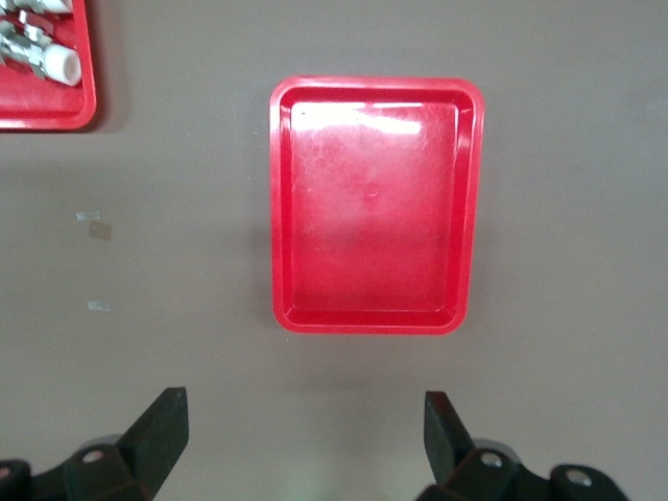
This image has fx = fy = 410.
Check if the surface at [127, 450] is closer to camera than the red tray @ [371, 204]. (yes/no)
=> Yes
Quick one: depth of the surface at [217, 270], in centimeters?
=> 57.1 centimeters
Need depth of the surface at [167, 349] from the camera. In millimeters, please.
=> 598 millimeters
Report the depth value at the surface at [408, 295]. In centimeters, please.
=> 57.8 centimeters
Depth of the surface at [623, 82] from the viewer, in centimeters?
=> 51.3 centimeters
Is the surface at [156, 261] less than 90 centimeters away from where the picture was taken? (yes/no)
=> Yes
